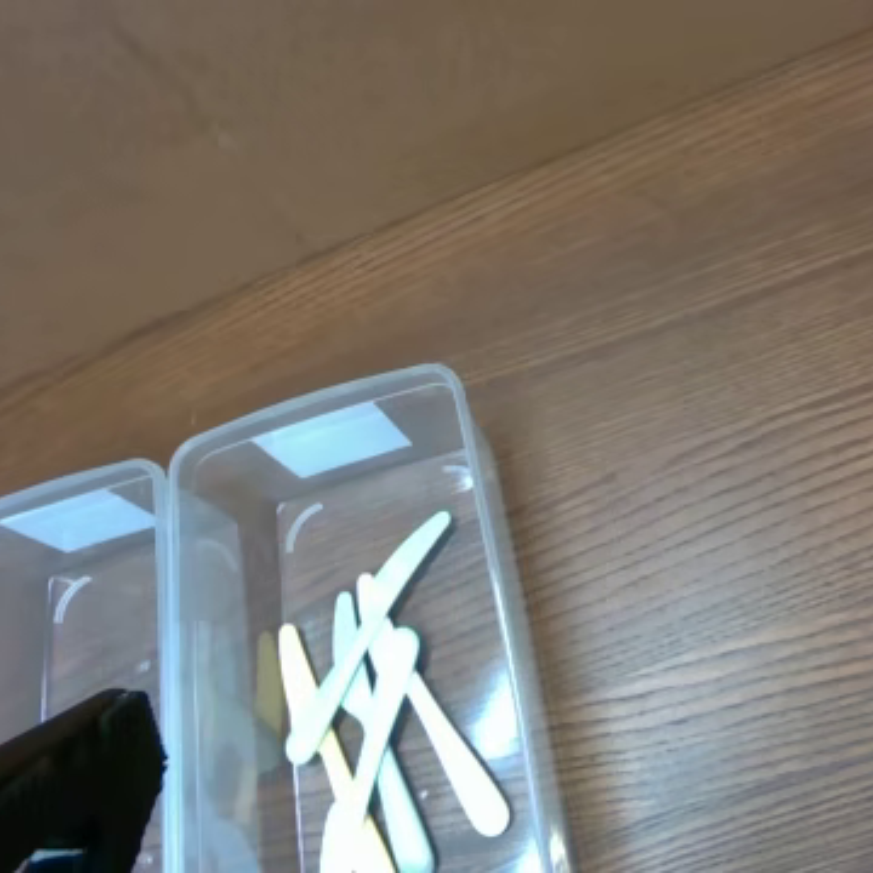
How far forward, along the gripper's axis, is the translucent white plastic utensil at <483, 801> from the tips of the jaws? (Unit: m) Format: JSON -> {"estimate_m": 0.239}
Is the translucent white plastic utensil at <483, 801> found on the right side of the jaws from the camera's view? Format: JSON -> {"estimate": false}
